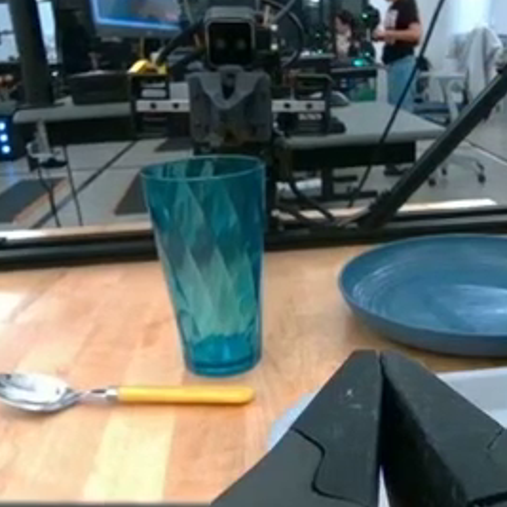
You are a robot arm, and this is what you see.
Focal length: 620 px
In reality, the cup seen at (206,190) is 70 millimeters wide.
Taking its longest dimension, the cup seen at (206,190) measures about 167 millimeters.
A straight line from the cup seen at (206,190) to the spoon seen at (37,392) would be 192 millimeters long.
